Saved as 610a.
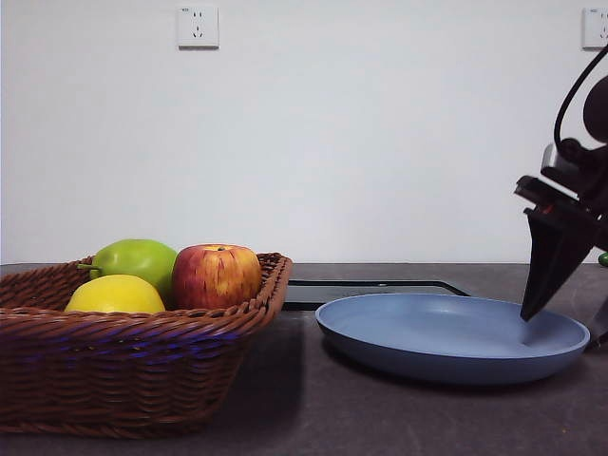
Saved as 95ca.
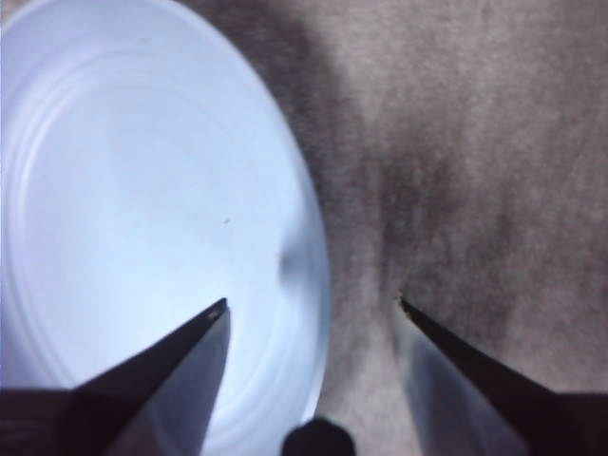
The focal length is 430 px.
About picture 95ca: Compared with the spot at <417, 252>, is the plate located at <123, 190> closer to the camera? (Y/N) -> N
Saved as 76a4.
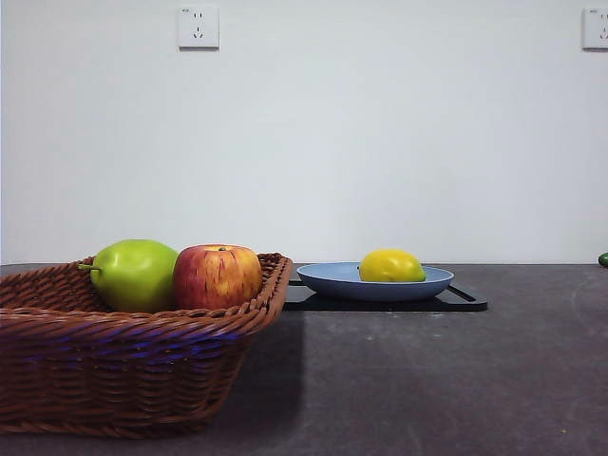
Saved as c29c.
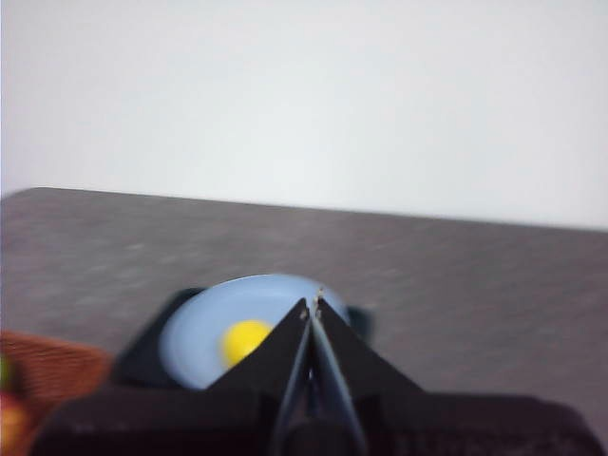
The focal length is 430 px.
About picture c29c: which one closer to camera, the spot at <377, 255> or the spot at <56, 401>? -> The spot at <56, 401>
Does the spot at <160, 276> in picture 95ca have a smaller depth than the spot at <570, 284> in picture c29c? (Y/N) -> Y
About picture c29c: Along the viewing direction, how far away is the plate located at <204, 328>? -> Approx. 51.7 cm
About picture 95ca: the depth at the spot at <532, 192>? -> Approx. 11.8 cm
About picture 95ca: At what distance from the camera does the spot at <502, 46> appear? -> Approx. 11.8 cm
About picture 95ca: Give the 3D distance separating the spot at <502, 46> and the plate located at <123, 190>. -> Approx. 14.6 cm
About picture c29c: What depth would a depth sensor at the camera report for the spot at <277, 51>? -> Approx. 72.6 cm
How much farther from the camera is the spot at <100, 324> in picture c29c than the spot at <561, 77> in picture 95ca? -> 44.4 cm
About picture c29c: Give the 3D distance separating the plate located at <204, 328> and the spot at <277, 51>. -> Approx. 47.4 cm
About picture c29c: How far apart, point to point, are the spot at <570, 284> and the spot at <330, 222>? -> Approx. 38.4 cm
